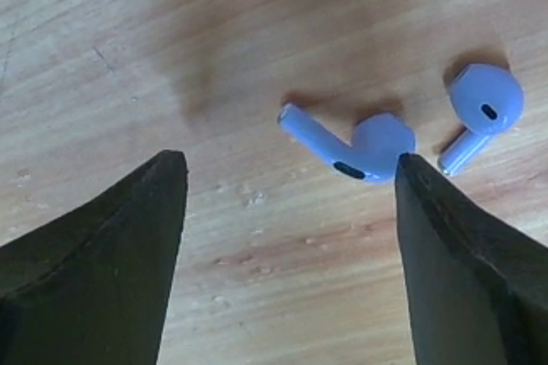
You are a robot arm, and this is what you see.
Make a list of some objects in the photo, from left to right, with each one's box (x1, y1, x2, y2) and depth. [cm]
1. blue wireless earbud: [277, 104, 415, 183], 15.6 cm
2. blue wireless earbud: [439, 64, 524, 175], 14.5 cm

